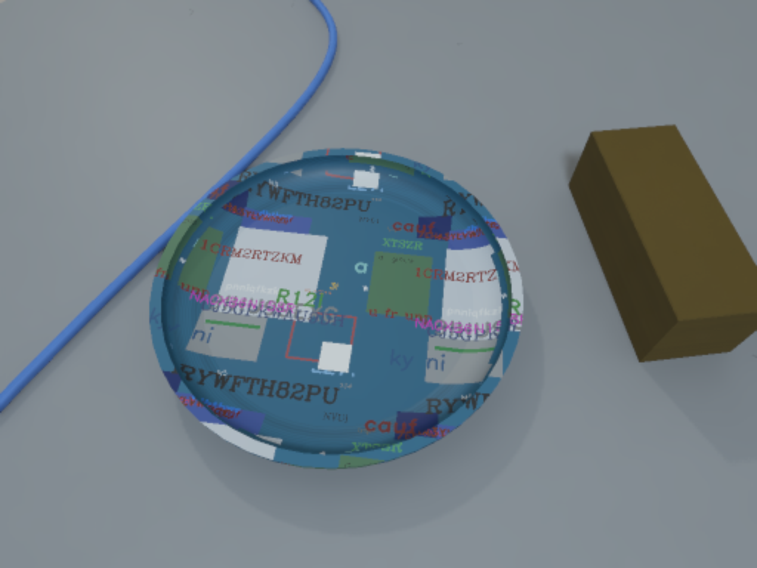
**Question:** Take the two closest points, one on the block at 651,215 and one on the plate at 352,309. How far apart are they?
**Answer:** ~45 mm

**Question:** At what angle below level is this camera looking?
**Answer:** ~58 degrees

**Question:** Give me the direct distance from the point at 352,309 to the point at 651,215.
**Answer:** ~133 mm

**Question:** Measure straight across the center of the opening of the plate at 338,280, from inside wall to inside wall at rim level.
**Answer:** ~150 mm

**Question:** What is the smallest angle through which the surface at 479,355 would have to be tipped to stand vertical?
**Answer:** ~63 degrees

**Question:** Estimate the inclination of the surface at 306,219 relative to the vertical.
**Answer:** ~90 degrees

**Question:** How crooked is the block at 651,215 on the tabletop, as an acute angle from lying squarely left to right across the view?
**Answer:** ~83 degrees

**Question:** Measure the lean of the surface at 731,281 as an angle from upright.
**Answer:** ~90 degrees

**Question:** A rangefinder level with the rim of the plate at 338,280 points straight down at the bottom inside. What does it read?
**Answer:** ~13 mm

